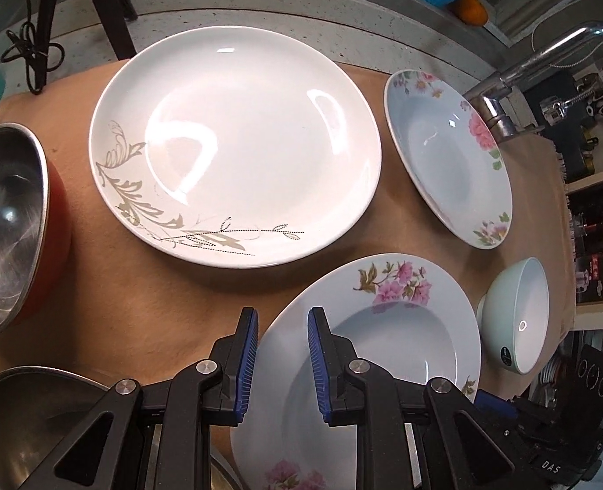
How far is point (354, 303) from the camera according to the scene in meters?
0.149

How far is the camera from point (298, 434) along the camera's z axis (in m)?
0.133

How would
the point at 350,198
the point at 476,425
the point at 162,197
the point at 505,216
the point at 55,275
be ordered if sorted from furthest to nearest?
1. the point at 505,216
2. the point at 350,198
3. the point at 162,197
4. the point at 55,275
5. the point at 476,425

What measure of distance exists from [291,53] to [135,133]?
124 mm

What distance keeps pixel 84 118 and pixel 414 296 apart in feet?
0.848

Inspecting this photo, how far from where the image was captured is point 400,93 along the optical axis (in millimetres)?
197

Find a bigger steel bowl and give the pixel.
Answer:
[47, 415]

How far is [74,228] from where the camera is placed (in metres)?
0.118

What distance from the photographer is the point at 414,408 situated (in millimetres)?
65

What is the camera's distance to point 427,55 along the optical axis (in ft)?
1.113

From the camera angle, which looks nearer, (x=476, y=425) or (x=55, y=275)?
(x=476, y=425)

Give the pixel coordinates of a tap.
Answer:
(552, 55)

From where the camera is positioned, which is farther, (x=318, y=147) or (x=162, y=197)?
(x=318, y=147)

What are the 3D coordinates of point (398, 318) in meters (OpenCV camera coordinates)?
(0.065, 0.049, 0.167)

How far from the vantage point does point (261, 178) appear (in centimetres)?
16.0

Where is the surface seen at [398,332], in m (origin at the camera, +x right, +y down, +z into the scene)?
(0.067, 0.059, 0.170)

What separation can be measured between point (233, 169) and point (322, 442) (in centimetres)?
18.2

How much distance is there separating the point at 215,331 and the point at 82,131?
161 millimetres

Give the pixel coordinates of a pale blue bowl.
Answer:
[517, 318]

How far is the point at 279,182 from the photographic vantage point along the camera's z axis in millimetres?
162
